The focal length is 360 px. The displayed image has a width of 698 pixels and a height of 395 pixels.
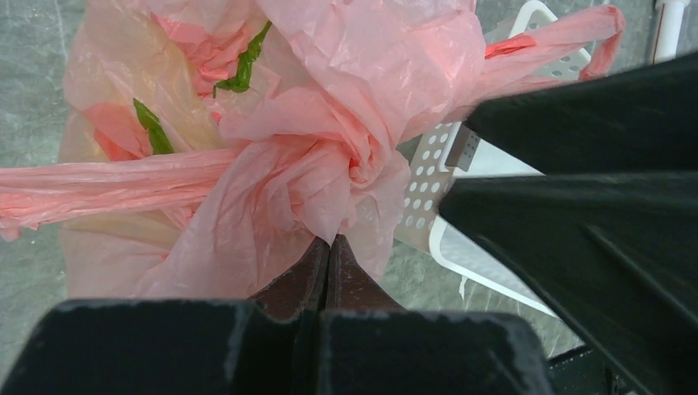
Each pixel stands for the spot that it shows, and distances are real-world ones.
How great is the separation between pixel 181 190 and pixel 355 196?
75mm

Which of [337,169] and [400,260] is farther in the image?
[400,260]

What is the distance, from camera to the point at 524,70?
0.161m

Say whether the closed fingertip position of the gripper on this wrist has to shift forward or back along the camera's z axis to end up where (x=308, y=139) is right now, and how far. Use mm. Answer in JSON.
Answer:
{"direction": "back", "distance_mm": 20}

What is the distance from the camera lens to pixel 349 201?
0.455 feet

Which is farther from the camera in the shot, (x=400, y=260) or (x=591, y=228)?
(x=400, y=260)

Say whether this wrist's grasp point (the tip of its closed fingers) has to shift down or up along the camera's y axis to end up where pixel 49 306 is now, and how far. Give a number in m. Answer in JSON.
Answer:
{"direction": "down", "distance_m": 0.048}

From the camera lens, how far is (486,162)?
35.7 centimetres

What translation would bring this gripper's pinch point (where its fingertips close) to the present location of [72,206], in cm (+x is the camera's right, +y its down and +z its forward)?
(-11.4, -1.5, 0.3)

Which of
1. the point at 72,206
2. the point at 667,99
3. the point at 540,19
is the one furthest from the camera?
the point at 540,19

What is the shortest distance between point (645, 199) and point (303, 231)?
3.96 inches

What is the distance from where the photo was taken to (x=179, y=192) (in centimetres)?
15.2

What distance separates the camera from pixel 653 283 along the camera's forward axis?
8.2 centimetres

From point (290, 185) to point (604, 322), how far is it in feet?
0.337

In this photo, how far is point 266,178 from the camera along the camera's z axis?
129 millimetres

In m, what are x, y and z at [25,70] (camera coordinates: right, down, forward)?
(-0.186, -0.074, 0.202)

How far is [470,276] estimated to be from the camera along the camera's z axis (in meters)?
0.251

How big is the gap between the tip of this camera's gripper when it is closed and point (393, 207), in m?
0.033

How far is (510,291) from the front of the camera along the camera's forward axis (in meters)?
0.270

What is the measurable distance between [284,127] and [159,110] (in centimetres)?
7.4

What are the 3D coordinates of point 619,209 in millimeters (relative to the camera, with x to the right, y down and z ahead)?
(61, 2, 79)

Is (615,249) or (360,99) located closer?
(615,249)

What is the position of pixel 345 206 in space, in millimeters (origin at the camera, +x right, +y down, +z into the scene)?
(-1, 2, 133)

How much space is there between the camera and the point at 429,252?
23.8 centimetres

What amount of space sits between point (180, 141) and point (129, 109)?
29mm

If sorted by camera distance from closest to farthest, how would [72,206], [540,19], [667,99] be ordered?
[667,99] < [72,206] < [540,19]
